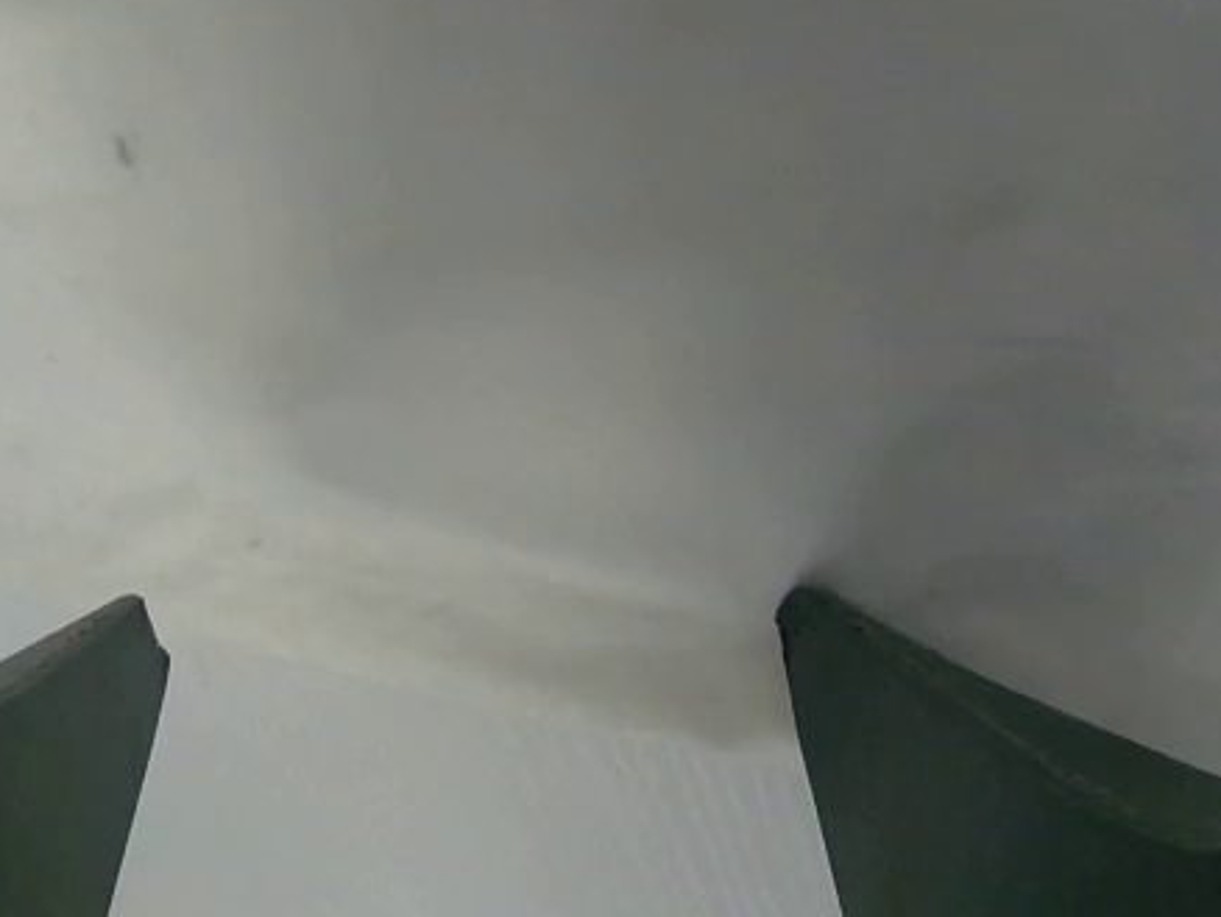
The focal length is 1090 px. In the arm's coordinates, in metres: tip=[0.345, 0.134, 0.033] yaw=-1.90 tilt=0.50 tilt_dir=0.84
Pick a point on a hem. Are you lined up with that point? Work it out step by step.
Hem: pixel (539, 631)
Spot straight below the gripper: (533, 531)
Offset right in the picture ≈ 0.001 m
Offset up in the picture ≈ -0.022 m
Picture right, in the arm's axes = (cos(yaw), sin(yaw)) = (cos(-1.90), sin(-1.90)) = (-0.323, -0.946)
Picture up, in the arm's axes = (-sin(yaw), cos(yaw)) = (0.946, -0.323)
Move = offset right · picture right + offset up · picture up = 0.001 · (-0.323, -0.946) + (-0.022) · (0.946, -0.323) = (-0.021, 0.006) m
Target = tip + move = (0.345, 0.134) + (-0.021, 0.006) = (0.324, 0.140) m
Length of the move = √((-0.021)² + 0.006²) = 0.022 m
Lined up (within 0.02 m)? 0.022 ≥ 0.02, so no
